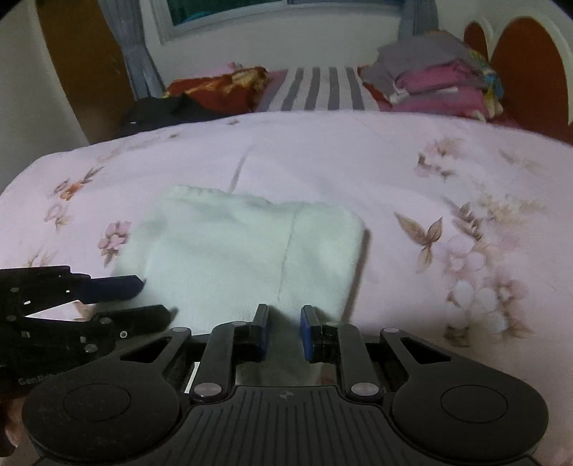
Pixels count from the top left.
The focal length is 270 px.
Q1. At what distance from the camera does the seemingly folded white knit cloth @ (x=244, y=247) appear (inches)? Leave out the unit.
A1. 6.9

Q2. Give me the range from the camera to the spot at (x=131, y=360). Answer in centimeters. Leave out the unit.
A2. 6.5

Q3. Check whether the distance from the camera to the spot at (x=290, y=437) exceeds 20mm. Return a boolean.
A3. True

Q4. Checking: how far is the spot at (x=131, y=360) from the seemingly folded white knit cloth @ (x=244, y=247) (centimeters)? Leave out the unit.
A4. 11.8

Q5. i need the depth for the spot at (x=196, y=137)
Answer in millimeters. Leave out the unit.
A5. 374

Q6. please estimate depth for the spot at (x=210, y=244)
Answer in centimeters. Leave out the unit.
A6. 18.2

